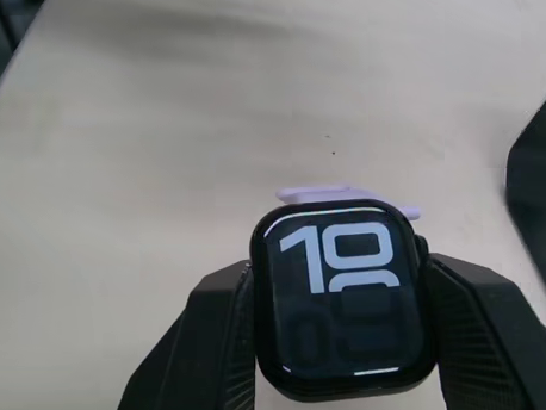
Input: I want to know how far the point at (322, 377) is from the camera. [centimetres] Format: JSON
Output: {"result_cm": 8.4}
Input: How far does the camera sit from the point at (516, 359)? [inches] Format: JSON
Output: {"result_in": 2.3}
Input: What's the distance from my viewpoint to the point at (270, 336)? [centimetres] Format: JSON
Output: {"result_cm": 8.8}
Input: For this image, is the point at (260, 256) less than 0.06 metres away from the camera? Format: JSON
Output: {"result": false}
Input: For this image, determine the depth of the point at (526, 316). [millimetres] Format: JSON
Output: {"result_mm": 66}
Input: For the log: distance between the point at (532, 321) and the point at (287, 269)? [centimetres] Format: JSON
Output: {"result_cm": 4.5}
